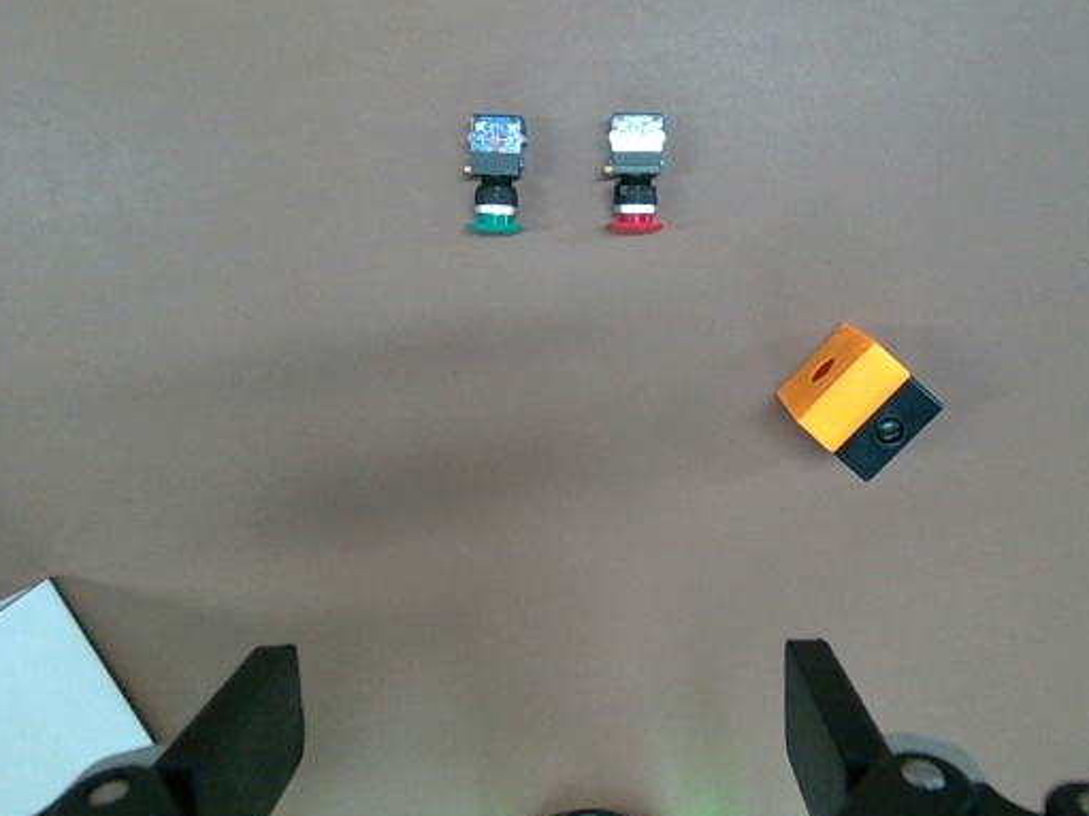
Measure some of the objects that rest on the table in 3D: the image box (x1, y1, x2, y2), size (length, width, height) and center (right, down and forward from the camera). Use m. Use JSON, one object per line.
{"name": "orange and black block", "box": [778, 324, 942, 482], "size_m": [0.073, 0.070, 0.076], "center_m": [0.209, -0.009, 0.553]}

